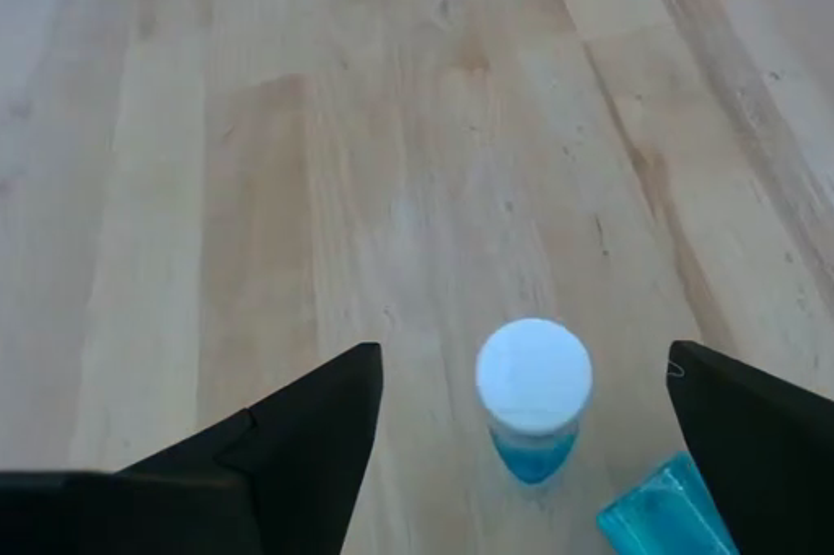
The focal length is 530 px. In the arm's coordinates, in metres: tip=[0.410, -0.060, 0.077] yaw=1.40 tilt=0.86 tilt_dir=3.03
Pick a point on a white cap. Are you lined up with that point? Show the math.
White cap: pixel (531, 360)
Going straight down, the gripper lands at: (522, 359)
Gap right in the picture ≈ 0.002 m
Gap up in the picture ≈ -0.002 m
Picture right, in the arm's axes = (cos(yaw), sin(yaw)) = (cos(1.40), sin(1.40)) = (0.170, 0.985)
Picture up, in the arm's axes = (-sin(yaw), cos(yaw)) = (-0.985, 0.170)
Move = gap right × picture right + gap up × picture up = 0.002 × (0.170, 0.985) + (-0.002) × (-0.985, 0.170) = (0.002, 0.002) m
Target = tip + move = (0.410, -0.060) + (0.002, 0.002) = (0.412, -0.058) m
Distance to move = √(0.002² + 0.002²) = 0.003 m
Lined up (within 0.02 m)? 0.003 < 0.02, so yes
